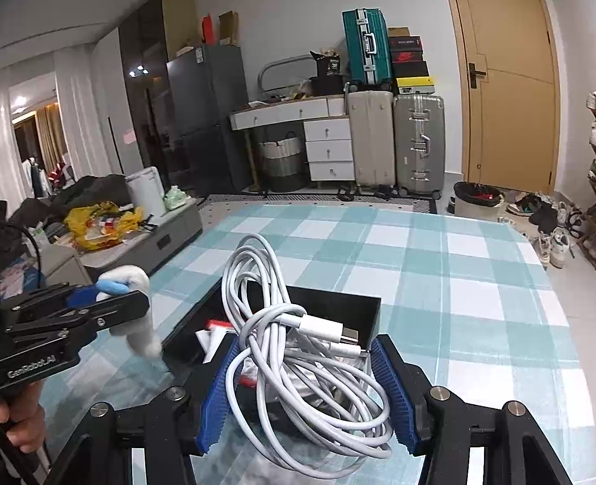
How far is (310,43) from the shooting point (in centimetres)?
189.6

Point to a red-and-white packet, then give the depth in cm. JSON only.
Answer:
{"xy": [216, 326], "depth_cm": 24.2}

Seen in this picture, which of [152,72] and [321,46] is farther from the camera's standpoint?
[152,72]

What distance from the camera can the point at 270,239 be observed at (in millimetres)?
534

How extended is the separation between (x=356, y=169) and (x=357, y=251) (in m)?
1.608

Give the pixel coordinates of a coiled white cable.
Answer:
[294, 357]

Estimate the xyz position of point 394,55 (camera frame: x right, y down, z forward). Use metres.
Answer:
(0.650, -1.334, 1.515)

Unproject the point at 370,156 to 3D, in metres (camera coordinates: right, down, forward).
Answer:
(0.502, -0.611, 1.830)

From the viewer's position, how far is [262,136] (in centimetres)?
235.3

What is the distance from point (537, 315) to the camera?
25.2 centimetres

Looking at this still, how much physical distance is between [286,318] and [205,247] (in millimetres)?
475

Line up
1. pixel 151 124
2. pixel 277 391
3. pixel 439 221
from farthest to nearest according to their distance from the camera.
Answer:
pixel 151 124 > pixel 439 221 > pixel 277 391

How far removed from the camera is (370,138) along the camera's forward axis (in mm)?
1763

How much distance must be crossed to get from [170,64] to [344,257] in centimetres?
256.6

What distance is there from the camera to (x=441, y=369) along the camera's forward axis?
230 mm

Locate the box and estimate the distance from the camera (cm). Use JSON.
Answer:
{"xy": [339, 305], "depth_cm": 25.8}

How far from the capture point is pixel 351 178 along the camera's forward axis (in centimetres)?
198.5

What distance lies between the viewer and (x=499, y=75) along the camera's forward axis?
1.447 m

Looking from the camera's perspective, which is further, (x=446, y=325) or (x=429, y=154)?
(x=429, y=154)

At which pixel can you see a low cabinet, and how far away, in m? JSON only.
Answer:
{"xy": [145, 240], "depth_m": 0.942}

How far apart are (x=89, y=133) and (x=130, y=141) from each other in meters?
0.665
